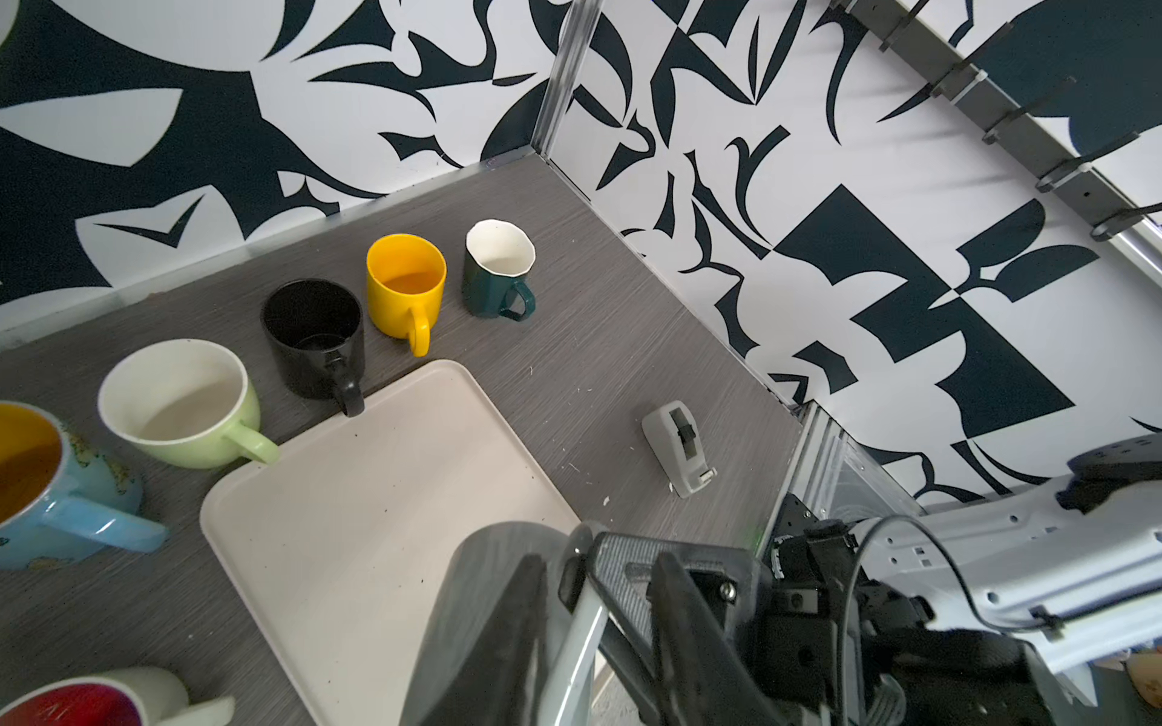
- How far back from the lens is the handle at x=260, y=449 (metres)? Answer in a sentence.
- Relative to the camera, the handle at x=260, y=449 sits at a depth of 0.328m.
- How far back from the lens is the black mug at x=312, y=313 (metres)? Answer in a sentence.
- Relative to the camera, the black mug at x=312, y=313 sits at a depth of 0.422m.
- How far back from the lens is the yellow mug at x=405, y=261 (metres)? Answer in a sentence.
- Relative to the camera, the yellow mug at x=405, y=261 sits at a depth of 0.485m.
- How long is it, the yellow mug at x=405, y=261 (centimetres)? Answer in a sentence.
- Based on the photo, the length of the yellow mug at x=405, y=261 is estimated at 11.4cm.
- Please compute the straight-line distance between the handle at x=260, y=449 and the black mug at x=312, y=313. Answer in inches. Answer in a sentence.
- The actual distance between the handle at x=260, y=449 and the black mug at x=312, y=313 is close to 5.8in.
